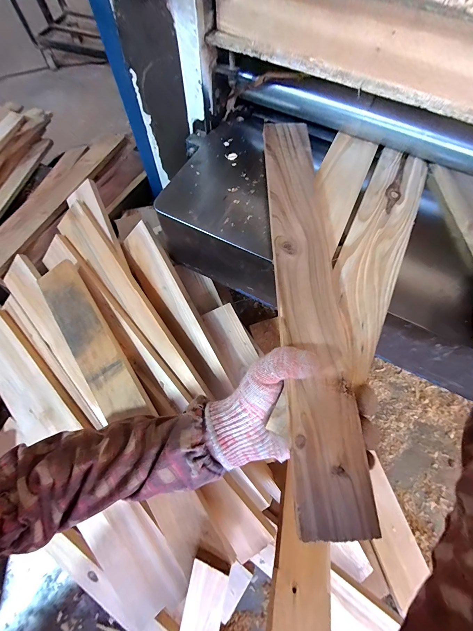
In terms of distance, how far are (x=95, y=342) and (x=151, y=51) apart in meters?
0.41

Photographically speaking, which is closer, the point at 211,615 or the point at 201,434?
the point at 201,434

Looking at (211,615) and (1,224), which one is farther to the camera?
(1,224)

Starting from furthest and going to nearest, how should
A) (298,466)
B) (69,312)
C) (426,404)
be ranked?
(426,404), (69,312), (298,466)

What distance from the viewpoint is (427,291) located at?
316mm

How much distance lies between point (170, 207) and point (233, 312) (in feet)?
0.63

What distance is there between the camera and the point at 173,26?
317 mm

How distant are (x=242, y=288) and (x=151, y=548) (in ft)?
1.22

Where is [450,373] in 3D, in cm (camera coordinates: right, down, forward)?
(28.0, 7.5, 34.9)

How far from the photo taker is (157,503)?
0.33 m

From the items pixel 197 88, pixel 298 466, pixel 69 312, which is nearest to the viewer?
pixel 298 466

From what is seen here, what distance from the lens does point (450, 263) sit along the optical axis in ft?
1.14

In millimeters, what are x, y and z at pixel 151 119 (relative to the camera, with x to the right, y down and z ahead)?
(-143, -329, 448)

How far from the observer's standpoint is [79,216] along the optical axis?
46.2 cm

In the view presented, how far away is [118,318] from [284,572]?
0.40 m

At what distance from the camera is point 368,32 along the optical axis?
0.27 metres

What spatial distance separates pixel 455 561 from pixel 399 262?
0.27 m

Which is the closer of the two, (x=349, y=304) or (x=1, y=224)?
(x=349, y=304)

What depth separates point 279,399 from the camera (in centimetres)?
25.3

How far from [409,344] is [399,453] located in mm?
266

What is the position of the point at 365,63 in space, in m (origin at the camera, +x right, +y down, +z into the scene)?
(0.139, -0.272, 0.288)

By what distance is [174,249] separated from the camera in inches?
16.82

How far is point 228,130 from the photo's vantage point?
420 mm
